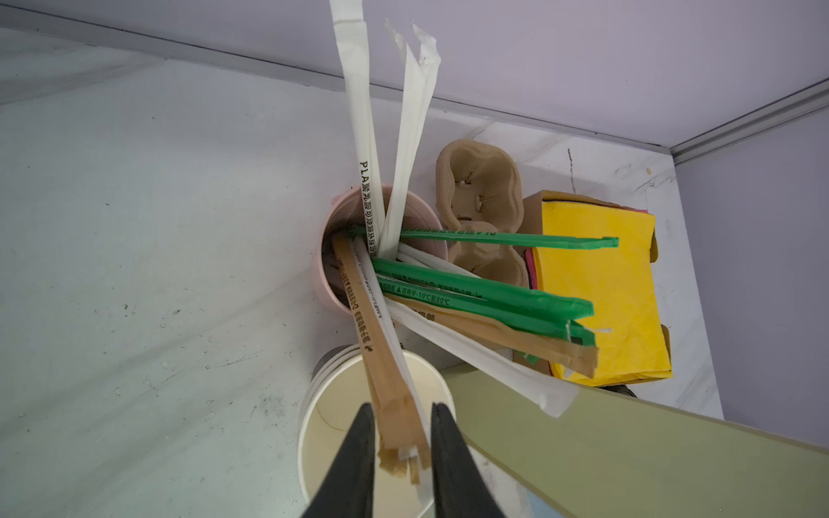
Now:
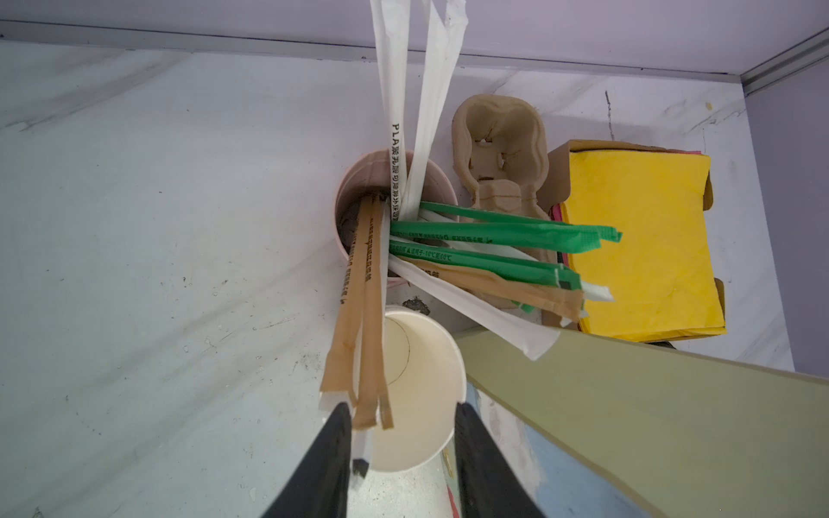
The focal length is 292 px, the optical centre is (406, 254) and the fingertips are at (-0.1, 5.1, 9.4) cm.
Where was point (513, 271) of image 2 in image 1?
[520, 322]
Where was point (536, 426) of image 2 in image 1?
[541, 494]
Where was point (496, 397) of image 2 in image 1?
[490, 455]
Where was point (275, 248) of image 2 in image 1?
[241, 276]
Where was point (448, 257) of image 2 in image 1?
[446, 300]
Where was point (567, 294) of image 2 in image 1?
[580, 349]
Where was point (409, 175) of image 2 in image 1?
[387, 211]
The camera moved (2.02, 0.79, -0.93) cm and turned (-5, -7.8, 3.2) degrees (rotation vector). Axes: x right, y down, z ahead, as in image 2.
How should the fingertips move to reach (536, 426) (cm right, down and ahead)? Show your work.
Same point in image 1: (541, 494)
Lens distortion: small
With the camera's turn undone = (541, 494) rotated by (5, 7.8, -3.2) degrees = (595, 461)
Shift in x = 595 - 536 = 59 px
Pixels from centre = 595 - 406 = 189 px
Depth = (focal length * move right - pixels from centre * move ahead) / shift = (292 * 2.02 - 189 * (-0.93)) / 59 = (589.84 - (-175.77)) / 59 = 765.61 / 59 = 13.0 cm
Right of the camera ≈ 5.8 cm
Down from the camera ≈ 7.2 cm
Offset = (right, down, depth) - fingertips = (5.8, 7.2, 13.0) - (-0.1, 5.1, 9.4) = (5.9, 2.1, 3.6) cm
Would the fingertips close on that exact spot? no
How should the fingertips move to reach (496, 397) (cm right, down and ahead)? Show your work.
Same point in image 1: (490, 455)
Lens distortion: small
With the camera's turn undone = (490, 455) rotated by (5, 7.8, -3.2) degrees = (540, 423)
Shift in x = 540 - 496 = 44 px
Pixels from centre = 540 - 406 = 134 px
Depth = (focal length * move right - pixels from centre * move ahead) / shift = (292 * 2.02 - 134 * (-0.93)) / 44 = (589.84 - (-124.62)) / 44 = 714.46 / 44 = 16.2 cm
Right of the camera ≈ 5.0 cm
Down from the camera ≈ 7.4 cm
Offset = (right, down, depth) - fingertips = (5.0, 7.4, 16.2) - (-0.1, 5.1, 9.4) = (5.1, 2.3, 6.8) cm
Would the fingertips close on that exact spot? no
